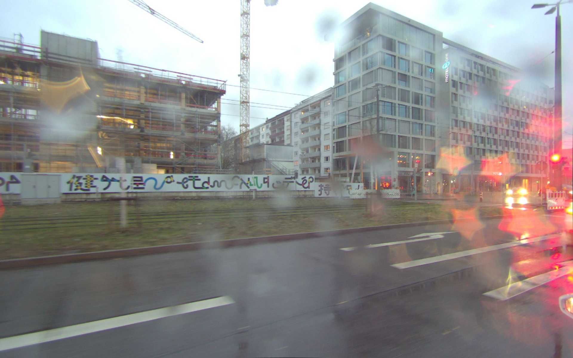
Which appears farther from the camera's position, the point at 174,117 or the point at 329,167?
the point at 329,167

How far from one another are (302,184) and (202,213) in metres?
27.3

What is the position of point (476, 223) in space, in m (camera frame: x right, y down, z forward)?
(6.65, 1.45, 10.40)

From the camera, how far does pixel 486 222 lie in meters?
10.7

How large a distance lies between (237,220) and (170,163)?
3200cm

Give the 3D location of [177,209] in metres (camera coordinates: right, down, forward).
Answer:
(-6.18, 1.53, 16.31)

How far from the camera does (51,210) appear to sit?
15.9 m

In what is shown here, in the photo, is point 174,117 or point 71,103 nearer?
point 71,103

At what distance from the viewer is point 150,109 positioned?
43032mm

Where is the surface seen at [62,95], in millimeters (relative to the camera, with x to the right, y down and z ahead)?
(-27972, -10160, 36284)

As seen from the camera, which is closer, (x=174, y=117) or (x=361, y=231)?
(x=361, y=231)

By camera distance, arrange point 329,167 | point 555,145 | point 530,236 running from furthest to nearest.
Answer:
point 329,167
point 555,145
point 530,236

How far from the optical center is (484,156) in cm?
7222

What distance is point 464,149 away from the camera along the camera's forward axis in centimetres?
6797

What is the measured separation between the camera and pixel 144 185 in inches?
1328

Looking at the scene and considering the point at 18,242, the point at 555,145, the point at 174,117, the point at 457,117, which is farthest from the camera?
the point at 457,117

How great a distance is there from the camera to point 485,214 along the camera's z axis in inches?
497

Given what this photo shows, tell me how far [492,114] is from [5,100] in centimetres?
9637

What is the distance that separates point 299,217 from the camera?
13.3m

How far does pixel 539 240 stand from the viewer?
7.63 metres

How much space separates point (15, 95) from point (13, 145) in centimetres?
613

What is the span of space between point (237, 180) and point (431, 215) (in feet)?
93.6

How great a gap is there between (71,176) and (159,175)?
853 centimetres
